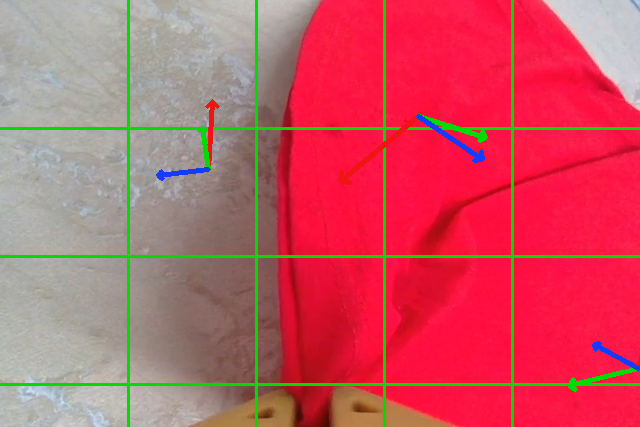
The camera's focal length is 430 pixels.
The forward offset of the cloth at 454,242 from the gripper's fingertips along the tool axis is 17.3 cm.
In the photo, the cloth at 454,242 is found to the right of the gripper.
